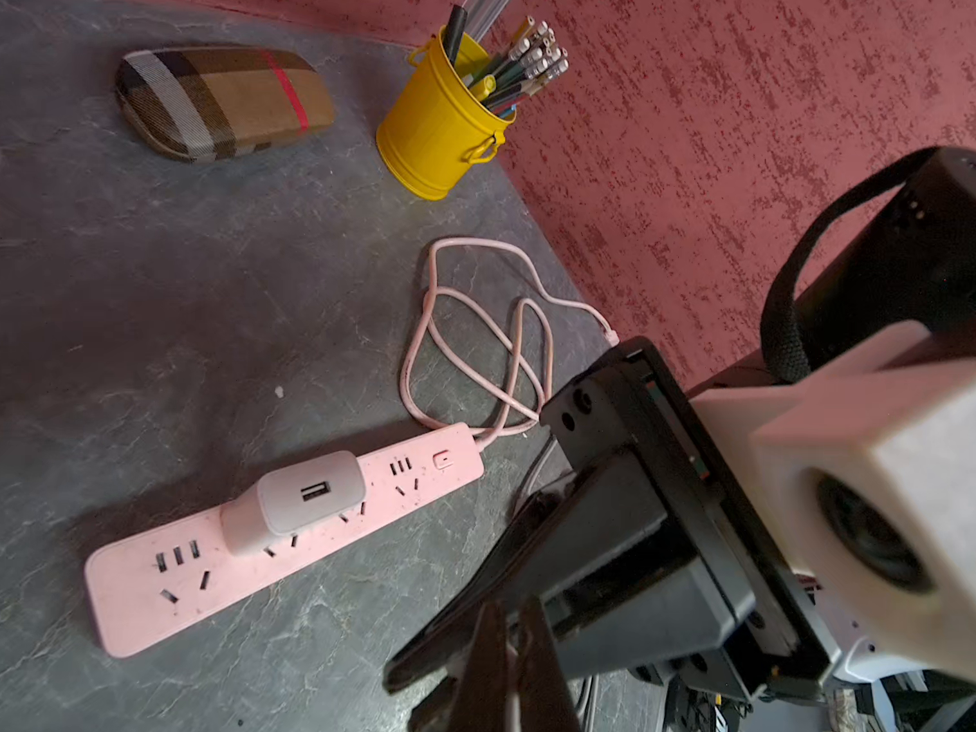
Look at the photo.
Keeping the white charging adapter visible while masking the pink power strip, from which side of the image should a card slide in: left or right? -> left
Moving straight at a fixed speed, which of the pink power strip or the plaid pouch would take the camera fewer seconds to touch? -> the pink power strip
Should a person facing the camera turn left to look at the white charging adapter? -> no
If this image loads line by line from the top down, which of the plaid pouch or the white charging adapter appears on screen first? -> the plaid pouch
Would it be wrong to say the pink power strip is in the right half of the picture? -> yes
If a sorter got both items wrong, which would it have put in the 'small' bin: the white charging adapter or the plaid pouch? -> the plaid pouch
